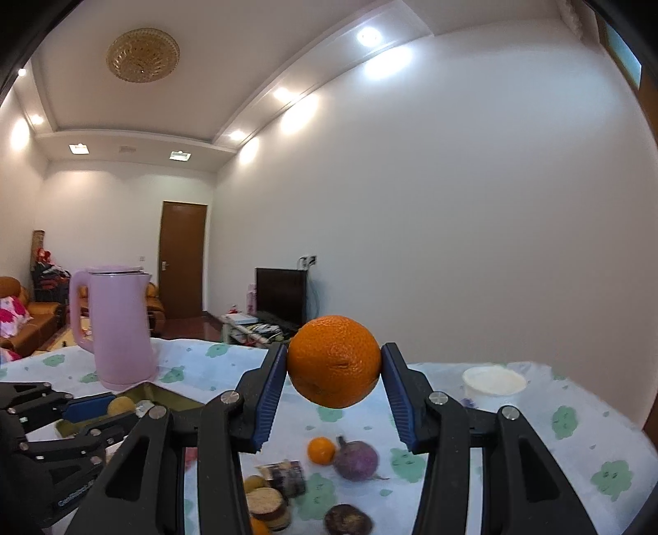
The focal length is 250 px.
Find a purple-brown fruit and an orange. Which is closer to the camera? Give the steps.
Purple-brown fruit: at (357, 459), depth: about 21.5 cm
Orange: at (334, 359), depth: about 10.2 cm
Comparison: 10.2 < 21.5
Answer: orange
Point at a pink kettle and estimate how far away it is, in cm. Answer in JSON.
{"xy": [119, 342], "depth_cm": 32.1}
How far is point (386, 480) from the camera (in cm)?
21.4
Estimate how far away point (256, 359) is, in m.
0.454
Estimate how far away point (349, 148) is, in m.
1.701
